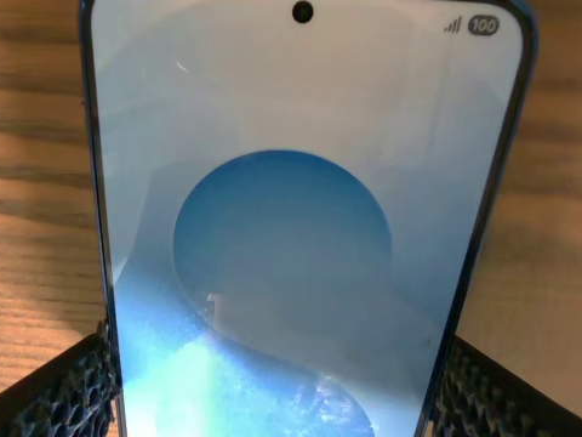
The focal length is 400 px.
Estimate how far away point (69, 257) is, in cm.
9.4
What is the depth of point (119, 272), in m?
0.083
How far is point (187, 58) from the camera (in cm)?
6.7
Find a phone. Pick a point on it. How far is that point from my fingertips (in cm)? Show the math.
Where the fingertips would meet: pixel (271, 358), depth ≈ 9.5 cm
Phone: pixel (303, 121), depth ≈ 7.0 cm
Forward = object depth − fingertip depth = 7.0 − 9.5 = -2.5 cm
Right of the fingertips ≈ 0.6 cm
Down from the fingertips ≈ -5.1 cm
Total distance = √(forward² + right² + down²) = √((-2.5)² + 0.6² + (-5.1)²) = 5.7 cm
